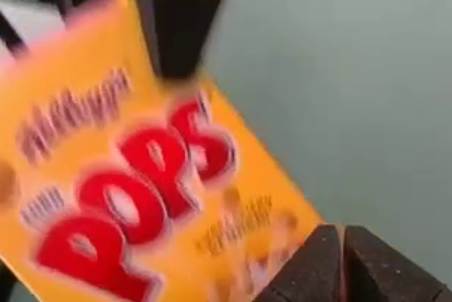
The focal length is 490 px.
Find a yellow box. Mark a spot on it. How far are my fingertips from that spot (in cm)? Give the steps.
Where the fingertips would meet: at (341, 246), depth ≈ 11.0 cm
Yellow box: at (102, 166), depth ≈ 12.2 cm
Ahead = object depth - fingertip depth = 12.2 - 11.0 = 1.2 cm
Right of the fingertips ≈ -5.9 cm
Down from the fingertips ≈ -1.8 cm
Straight-line distance = √(ahead² + right² + down²) = √(1.2² + (-5.9)² + (-1.8)²) = 6.3 cm
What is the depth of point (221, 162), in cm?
13.3
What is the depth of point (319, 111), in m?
0.242
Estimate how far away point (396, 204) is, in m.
0.200
